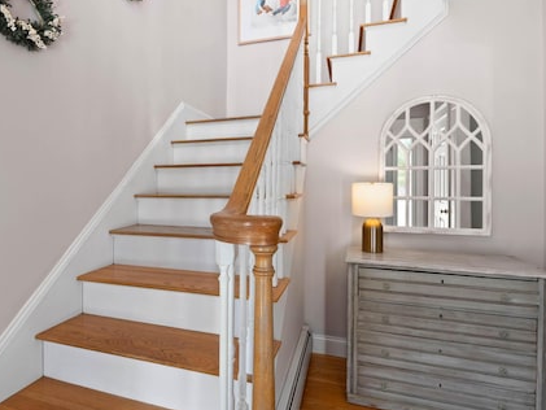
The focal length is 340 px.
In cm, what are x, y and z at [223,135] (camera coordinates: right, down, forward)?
(-41, -56, 267)

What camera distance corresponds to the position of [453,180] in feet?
7.73

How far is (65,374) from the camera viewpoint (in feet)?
4.58

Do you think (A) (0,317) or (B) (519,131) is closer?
(A) (0,317)

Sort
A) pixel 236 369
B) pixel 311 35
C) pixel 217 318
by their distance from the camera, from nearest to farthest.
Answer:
pixel 236 369
pixel 217 318
pixel 311 35

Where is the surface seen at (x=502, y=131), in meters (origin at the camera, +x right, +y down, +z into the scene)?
(1.40, -0.46, 2.28)

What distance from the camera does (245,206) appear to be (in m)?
0.94

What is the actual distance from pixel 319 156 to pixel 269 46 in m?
1.48

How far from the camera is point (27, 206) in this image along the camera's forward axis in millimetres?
1389

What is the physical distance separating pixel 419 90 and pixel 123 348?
2275 mm

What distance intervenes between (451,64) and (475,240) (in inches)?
44.6

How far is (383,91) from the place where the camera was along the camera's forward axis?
238 centimetres

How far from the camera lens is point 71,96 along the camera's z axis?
1.62m

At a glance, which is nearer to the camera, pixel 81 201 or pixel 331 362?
pixel 81 201

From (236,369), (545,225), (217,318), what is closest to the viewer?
(236,369)

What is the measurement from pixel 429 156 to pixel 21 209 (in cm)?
234

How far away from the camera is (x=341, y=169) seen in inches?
97.3

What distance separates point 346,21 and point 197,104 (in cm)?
153

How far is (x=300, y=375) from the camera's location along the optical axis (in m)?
2.07

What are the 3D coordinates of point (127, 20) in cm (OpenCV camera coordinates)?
(-93, -118, 203)

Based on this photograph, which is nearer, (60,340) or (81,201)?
(60,340)

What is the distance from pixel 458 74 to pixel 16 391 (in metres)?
2.88

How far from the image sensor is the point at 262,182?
1.28 meters
